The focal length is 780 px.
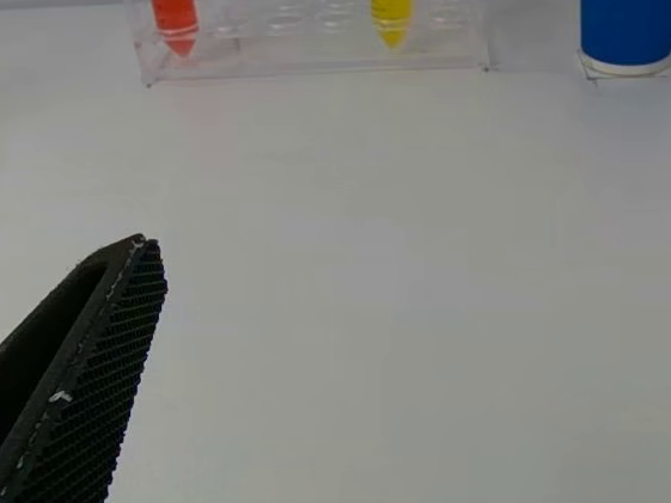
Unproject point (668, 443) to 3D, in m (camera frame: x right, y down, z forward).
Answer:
(0.115, 0.066, 0.257)

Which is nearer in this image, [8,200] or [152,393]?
[152,393]

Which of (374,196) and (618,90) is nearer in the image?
(374,196)

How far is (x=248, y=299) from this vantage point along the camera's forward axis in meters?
0.345

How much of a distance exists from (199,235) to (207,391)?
10.8 centimetres

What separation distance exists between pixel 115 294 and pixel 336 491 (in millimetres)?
167

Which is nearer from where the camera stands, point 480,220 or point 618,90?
point 480,220

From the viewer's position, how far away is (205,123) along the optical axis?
0.490 metres

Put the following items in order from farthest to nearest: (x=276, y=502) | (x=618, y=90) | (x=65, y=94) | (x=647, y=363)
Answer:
1. (x=65, y=94)
2. (x=618, y=90)
3. (x=647, y=363)
4. (x=276, y=502)

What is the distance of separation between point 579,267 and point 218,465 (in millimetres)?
178

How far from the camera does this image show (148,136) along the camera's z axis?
48.1 centimetres

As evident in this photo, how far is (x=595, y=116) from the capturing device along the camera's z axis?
1.483ft

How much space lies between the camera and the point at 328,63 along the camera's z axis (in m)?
0.543

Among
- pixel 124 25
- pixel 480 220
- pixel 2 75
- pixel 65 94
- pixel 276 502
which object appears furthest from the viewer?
pixel 124 25

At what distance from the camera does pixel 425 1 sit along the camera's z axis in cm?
55.6

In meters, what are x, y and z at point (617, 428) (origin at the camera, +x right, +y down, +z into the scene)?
(0.100, 0.062, 0.265)

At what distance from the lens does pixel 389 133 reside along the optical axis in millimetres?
457

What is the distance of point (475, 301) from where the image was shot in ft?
1.080

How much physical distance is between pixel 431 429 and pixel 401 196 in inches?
6.15

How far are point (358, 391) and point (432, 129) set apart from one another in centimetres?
21.2

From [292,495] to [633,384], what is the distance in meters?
0.131

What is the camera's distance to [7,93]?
555 millimetres

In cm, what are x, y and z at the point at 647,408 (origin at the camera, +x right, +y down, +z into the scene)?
(11.3, 5.6, 27.1)
